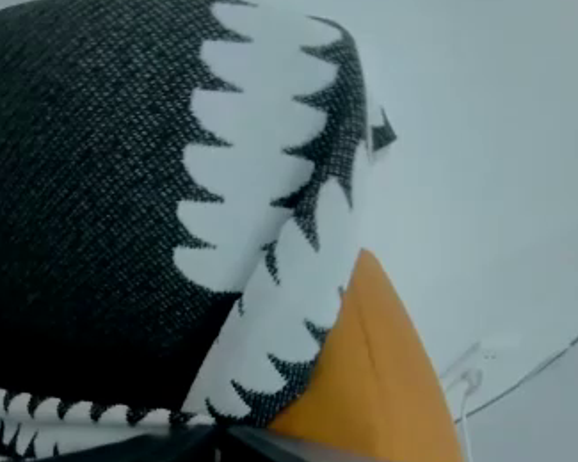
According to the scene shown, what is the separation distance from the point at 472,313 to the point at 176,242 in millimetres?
304

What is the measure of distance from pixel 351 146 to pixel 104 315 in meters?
0.114

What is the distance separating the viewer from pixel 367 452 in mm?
75

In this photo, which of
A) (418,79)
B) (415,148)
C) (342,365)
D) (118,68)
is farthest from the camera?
(415,148)

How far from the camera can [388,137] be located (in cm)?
16.2

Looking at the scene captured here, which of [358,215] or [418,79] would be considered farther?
[418,79]

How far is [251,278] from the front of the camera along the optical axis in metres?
0.096

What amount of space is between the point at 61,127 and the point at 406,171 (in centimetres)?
18.4

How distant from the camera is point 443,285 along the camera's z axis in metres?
0.236

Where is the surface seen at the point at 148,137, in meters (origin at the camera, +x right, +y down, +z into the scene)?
(-0.044, -0.033, 0.081)

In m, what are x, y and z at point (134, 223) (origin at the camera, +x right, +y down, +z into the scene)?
(-0.054, -0.005, 0.085)

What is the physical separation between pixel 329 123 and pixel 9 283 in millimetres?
146

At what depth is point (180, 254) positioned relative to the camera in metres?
0.091

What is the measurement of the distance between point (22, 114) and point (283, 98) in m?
0.094

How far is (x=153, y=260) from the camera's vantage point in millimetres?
90

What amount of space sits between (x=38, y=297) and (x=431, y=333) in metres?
0.337

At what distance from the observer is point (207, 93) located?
0.273 ft

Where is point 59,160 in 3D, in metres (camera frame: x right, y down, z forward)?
(-0.078, -0.030, 0.075)

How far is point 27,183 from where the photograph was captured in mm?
73

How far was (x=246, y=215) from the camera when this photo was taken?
9.4cm

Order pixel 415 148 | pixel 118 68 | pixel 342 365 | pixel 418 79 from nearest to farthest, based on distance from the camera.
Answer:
pixel 118 68
pixel 342 365
pixel 418 79
pixel 415 148

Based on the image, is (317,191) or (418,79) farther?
(418,79)

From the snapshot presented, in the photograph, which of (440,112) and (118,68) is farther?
(440,112)
